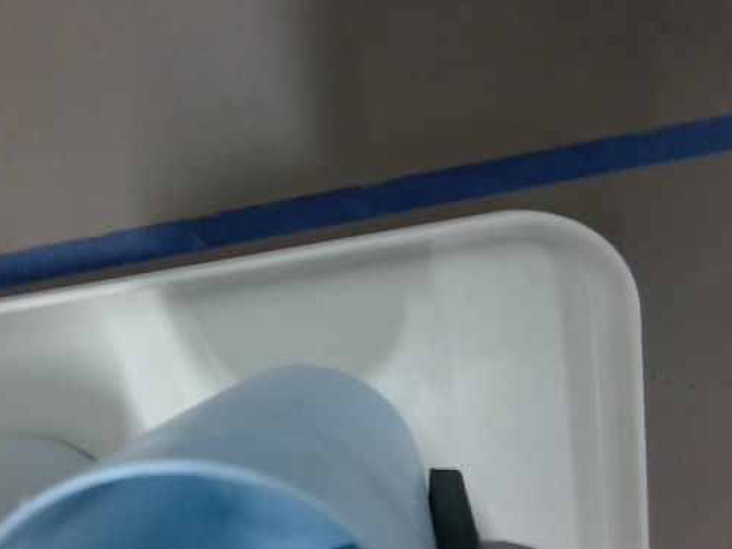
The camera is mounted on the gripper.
What's the range from the camera to point (437,539)?
A. 13.0 centimeters
B. 7.6 centimeters
Answer:
A
what is distance of point (577,172) to the camera
A. 35.6 centimeters
B. 20.1 centimeters
Answer:
B
Distance of point (124,470) from the lens?
A. 4.2 centimeters
B. 12.7 centimeters
C. 22.2 centimeters
D. 7.3 centimeters
Answer:
B
How distant is point (437,539) from point (124,470)?
A. 5.8 centimeters
B. 3.5 centimeters
C. 16.5 centimeters
D. 9.8 centimeters
Answer:
A
